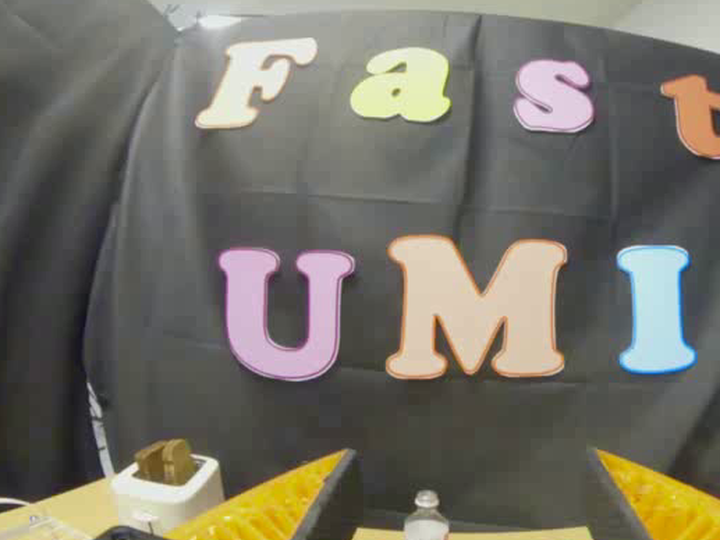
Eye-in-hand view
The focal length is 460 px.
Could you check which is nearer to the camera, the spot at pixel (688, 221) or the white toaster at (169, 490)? the white toaster at (169, 490)
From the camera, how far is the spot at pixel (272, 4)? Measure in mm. 2006 millimetres
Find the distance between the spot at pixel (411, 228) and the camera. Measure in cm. 90.4 centimetres
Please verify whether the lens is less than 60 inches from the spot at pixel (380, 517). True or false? true
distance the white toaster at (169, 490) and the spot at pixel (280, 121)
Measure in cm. 89.6 centimetres
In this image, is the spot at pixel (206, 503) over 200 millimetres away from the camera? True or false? true
